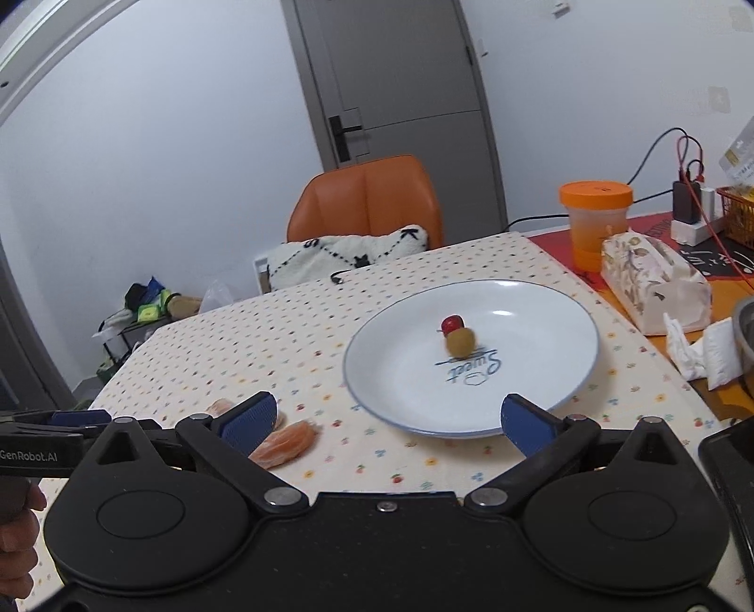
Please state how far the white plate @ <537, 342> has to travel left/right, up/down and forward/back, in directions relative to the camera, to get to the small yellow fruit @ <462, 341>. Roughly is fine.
left 7 centimeters, then up 0 centimeters, then forward 1 centimeter
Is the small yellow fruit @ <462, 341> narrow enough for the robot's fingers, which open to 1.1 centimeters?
no
